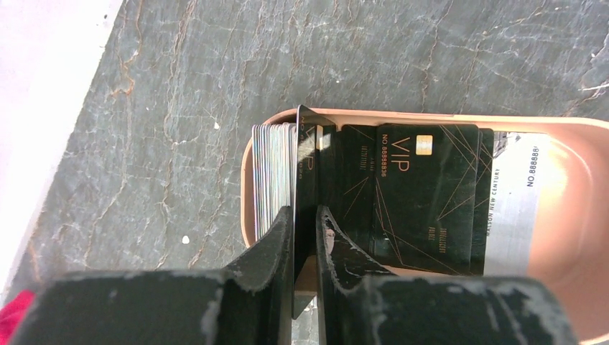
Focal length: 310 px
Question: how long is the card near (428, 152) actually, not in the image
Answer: around 3.3in

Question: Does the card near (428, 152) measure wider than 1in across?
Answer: yep

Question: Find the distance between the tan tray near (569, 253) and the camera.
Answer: around 6.4in

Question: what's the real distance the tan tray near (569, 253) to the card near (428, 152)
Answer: around 3.5in

